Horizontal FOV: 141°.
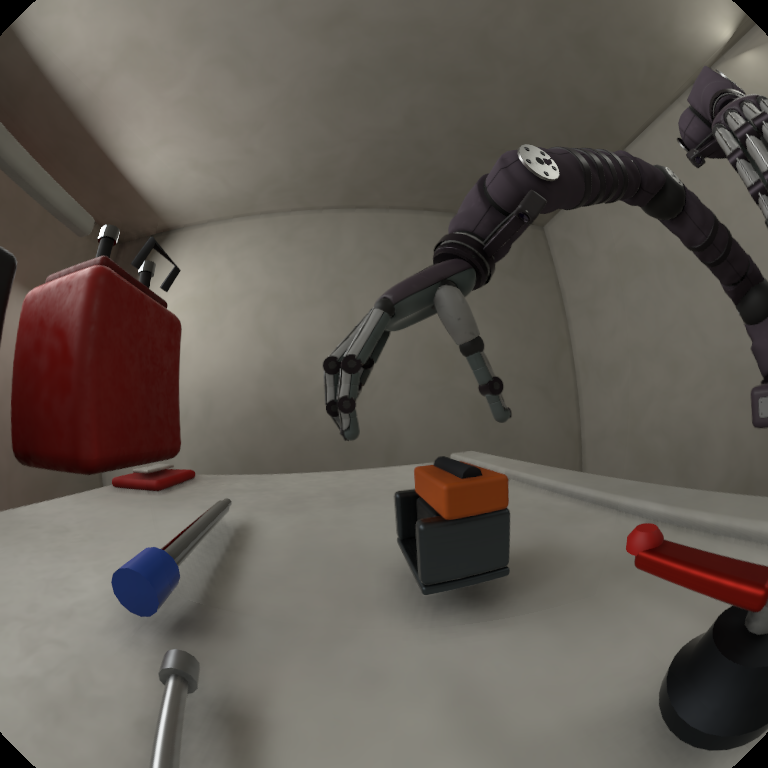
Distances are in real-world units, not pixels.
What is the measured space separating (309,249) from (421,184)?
1.07 meters

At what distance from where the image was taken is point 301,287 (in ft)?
7.58

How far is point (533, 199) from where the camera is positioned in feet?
0.68

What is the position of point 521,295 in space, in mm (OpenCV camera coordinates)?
(1245, -802, 2567)

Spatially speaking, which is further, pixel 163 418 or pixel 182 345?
pixel 182 345

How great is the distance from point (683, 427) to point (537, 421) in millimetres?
1259

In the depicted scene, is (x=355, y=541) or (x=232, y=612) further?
(x=355, y=541)

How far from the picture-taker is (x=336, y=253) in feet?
7.81

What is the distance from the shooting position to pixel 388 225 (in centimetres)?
247.5

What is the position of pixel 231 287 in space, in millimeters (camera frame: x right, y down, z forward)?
(-1231, -779, 2236)

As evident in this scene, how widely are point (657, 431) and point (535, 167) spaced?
2.37m

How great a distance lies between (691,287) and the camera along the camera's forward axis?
122.9cm

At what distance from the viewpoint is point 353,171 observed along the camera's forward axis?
1975 mm

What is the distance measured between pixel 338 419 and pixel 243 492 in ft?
1.82

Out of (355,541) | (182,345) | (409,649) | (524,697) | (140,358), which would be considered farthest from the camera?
(182,345)

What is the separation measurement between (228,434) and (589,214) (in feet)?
11.45

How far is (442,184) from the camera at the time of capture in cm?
217.1

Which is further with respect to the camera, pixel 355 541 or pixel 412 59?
pixel 412 59

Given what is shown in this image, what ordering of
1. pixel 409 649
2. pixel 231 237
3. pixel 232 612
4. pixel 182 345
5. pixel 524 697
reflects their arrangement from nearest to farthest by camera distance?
pixel 524 697 → pixel 409 649 → pixel 232 612 → pixel 182 345 → pixel 231 237

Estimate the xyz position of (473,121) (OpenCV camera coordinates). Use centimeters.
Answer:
(58.6, -171.8, 147.7)

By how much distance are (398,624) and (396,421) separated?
2.10 m

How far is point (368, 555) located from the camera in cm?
32.5

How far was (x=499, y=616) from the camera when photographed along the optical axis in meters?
0.18
